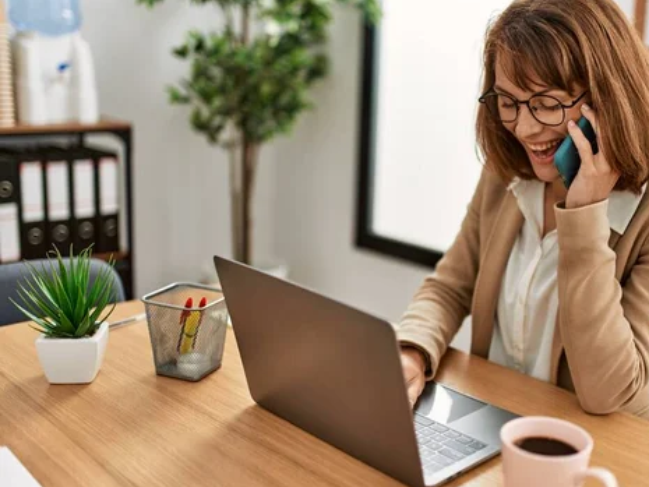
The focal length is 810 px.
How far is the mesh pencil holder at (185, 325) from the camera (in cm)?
121.5
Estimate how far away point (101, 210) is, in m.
2.596
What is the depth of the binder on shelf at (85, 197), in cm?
253.9
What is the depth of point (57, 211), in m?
2.482
